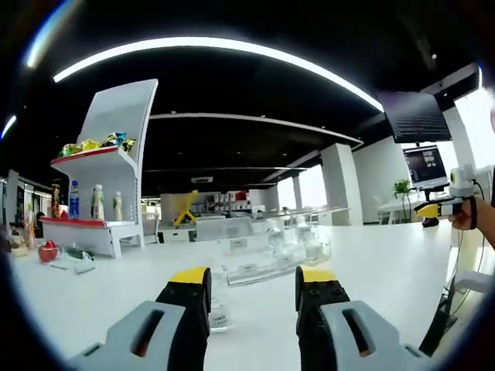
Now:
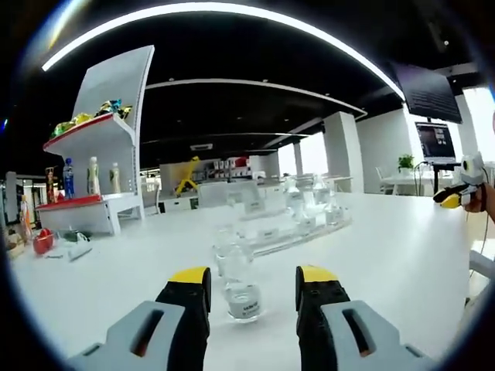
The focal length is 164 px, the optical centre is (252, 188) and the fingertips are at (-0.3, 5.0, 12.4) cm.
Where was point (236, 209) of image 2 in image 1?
[232, 242]
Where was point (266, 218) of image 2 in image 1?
[252, 253]
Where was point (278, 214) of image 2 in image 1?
[262, 250]
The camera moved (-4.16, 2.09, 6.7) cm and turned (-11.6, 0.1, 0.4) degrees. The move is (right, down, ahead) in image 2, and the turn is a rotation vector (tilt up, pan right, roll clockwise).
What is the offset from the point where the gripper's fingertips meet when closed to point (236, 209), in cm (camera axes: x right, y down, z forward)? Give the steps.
In image 1: (232, 242)
Lens distortion: small
With the camera's turn undone = (232, 242) rotated by (11.6, -0.1, -0.4) degrees = (233, 207)
Parallax in x = 233 − 236 = -3 px, too small to triangulate
Depth ≈ 38.3 cm
Right of the camera ≈ -3.9 cm
Down from the camera ≈ 5.1 cm
Offset = (right, down, depth) − fingertips = (-3.9, 5.1, 38.3) − (-0.3, 5.0, 12.4) = (-3.6, 0.1, 25.9) cm
Between the fingers? no
